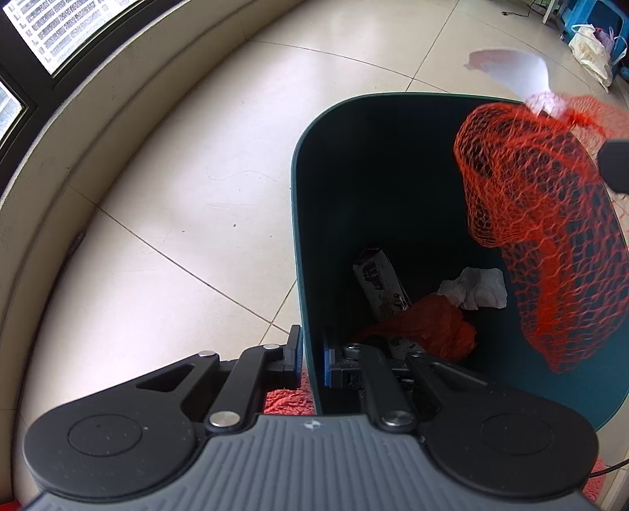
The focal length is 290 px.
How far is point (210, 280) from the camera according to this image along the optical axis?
42.2 cm

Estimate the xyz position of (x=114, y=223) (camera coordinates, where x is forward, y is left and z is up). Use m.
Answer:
(0.473, 0.375, 0.082)

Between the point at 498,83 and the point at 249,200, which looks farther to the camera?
the point at 498,83

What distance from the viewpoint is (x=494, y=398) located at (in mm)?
63

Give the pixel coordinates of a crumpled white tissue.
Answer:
[476,289]

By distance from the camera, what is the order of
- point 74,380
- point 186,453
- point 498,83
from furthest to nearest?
point 498,83
point 74,380
point 186,453

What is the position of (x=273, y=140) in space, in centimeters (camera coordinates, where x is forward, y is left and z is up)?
(49.7, 6.6, 22.8)

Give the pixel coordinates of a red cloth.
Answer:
(287,401)

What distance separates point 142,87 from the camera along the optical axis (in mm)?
467

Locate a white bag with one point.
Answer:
(590, 51)

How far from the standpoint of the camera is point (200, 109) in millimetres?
547

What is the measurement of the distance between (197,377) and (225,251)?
0.372m

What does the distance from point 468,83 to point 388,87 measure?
0.723 feet

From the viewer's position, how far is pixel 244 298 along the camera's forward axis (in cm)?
41.1

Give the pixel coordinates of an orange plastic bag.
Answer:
[429,330]

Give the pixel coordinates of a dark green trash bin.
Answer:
(393, 96)

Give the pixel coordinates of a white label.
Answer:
(511,71)

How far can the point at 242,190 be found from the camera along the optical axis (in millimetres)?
467

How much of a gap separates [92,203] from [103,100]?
8.51 inches

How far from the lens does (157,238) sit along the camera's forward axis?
45.3cm

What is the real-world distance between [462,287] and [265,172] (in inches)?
13.83

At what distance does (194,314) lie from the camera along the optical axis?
408 millimetres

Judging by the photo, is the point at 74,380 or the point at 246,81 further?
the point at 246,81
